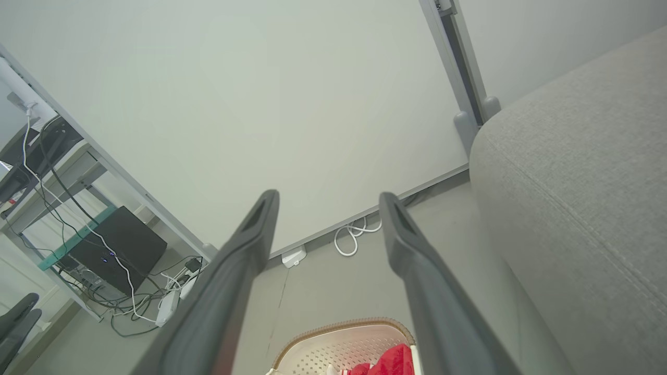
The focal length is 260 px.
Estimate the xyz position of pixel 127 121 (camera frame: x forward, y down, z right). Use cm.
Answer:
(71.4, -18.5, -58.9)

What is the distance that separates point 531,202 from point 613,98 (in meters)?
0.150

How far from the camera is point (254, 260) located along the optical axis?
8.1 cm

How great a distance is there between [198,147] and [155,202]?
0.292 meters

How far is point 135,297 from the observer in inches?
61.17

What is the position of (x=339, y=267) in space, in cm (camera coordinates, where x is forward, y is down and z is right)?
(83.2, 27.0, 2.4)

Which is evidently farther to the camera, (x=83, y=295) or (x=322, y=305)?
(x=83, y=295)

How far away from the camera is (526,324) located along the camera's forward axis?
45.4 cm

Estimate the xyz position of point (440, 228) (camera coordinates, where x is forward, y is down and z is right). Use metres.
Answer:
(0.734, 0.126, 0.312)

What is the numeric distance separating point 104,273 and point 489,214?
81.83 inches

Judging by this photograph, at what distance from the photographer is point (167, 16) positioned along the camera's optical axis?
22.81 inches

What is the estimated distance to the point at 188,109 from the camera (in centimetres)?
69.4

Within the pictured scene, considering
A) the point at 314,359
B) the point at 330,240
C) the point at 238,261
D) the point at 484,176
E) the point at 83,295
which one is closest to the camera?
the point at 238,261

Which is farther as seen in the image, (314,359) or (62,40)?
(62,40)

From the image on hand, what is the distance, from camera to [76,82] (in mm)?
658

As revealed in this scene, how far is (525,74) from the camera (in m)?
0.627

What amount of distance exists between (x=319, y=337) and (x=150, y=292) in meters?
1.504

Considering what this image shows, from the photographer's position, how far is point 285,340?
722 millimetres

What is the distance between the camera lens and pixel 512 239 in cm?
33.4

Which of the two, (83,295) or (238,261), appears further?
(83,295)

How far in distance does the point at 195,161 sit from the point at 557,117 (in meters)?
0.841

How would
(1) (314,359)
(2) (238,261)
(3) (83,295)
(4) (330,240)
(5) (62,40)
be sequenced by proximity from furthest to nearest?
(3) (83,295) > (4) (330,240) > (5) (62,40) > (1) (314,359) > (2) (238,261)

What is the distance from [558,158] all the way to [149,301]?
1.854 metres
